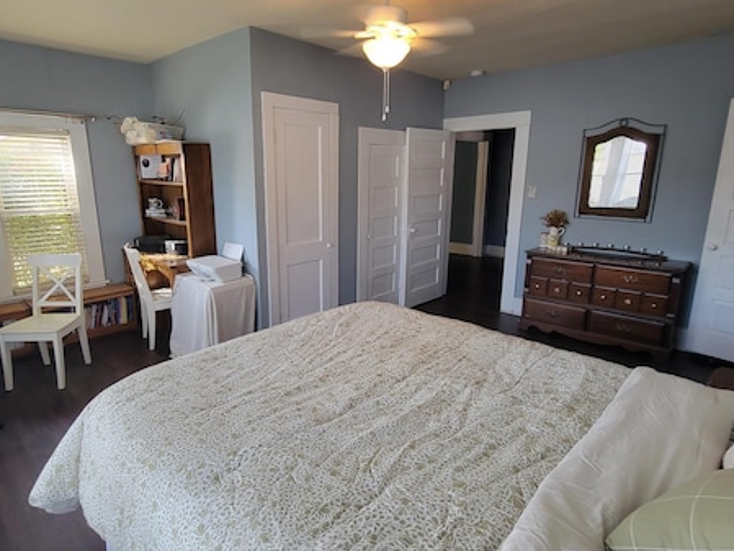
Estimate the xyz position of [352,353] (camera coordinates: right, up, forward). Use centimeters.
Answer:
(-7, -36, 197)

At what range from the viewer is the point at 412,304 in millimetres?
4949

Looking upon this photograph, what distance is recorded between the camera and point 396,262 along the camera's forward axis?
15.4 ft

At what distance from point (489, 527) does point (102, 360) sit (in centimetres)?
339

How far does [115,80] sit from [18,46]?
0.71 metres

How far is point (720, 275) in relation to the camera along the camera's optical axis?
11.5 feet

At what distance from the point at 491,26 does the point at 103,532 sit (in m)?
3.49

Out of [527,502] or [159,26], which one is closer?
[527,502]

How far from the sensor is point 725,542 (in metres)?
0.80

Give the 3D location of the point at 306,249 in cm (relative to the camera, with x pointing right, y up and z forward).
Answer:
(-53, 22, 370)

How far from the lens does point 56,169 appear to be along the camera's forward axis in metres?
3.58

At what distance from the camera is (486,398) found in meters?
1.63

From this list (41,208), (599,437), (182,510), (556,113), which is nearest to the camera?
(182,510)

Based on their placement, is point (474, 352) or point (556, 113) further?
point (556, 113)

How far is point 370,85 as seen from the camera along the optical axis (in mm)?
3976

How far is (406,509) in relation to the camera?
3.52 feet

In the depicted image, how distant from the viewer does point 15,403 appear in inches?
109

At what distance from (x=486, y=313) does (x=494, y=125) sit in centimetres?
201

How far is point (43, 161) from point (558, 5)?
402 centimetres

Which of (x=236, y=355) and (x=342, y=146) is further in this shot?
(x=342, y=146)

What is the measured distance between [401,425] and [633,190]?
361cm

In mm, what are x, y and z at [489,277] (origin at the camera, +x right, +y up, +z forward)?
(1750, -24, 6357)

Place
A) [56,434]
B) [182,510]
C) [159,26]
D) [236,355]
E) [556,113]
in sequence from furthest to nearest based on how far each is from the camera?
[556,113] → [159,26] → [56,434] → [236,355] → [182,510]
